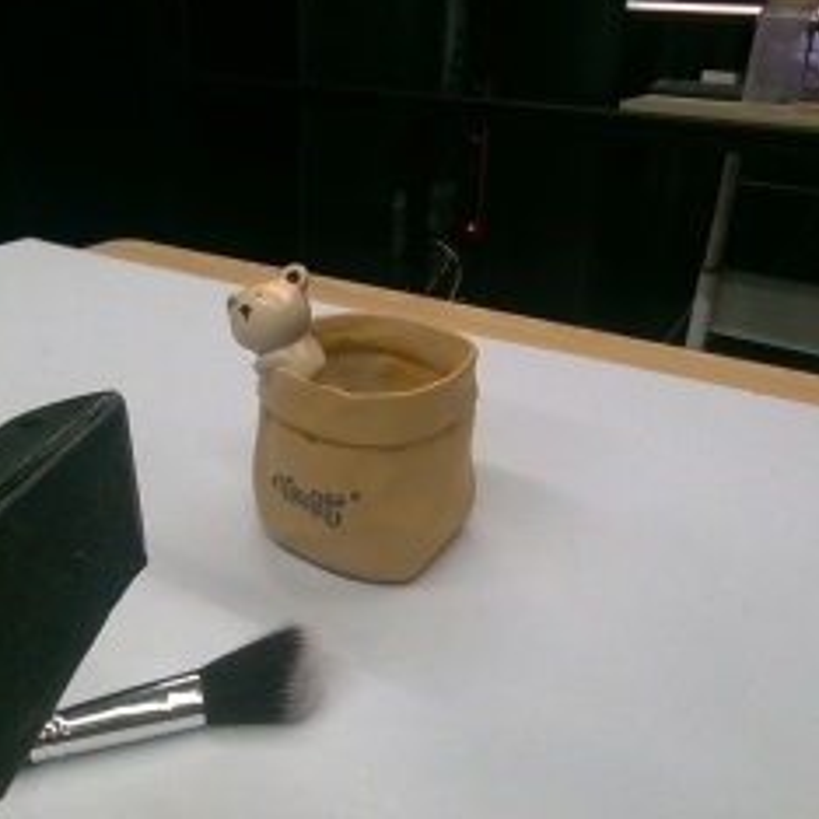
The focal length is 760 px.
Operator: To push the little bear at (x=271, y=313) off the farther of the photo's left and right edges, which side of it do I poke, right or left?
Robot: left
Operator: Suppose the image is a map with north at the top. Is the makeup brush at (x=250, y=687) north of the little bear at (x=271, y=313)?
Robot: no
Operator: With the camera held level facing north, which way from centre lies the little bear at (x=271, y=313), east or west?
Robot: west
